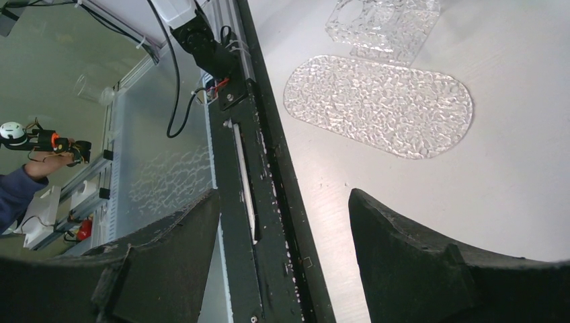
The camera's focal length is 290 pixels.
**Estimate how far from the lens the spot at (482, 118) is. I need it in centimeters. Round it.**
32 cm

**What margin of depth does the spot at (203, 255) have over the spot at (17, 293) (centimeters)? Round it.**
8 cm

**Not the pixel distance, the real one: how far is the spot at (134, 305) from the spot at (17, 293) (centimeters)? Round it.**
3 cm

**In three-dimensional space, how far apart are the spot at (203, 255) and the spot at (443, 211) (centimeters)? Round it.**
29 cm

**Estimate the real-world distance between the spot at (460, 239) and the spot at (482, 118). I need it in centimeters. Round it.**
14 cm

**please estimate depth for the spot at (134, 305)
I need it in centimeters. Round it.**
6 cm

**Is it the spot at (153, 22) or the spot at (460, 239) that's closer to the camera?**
the spot at (460, 239)

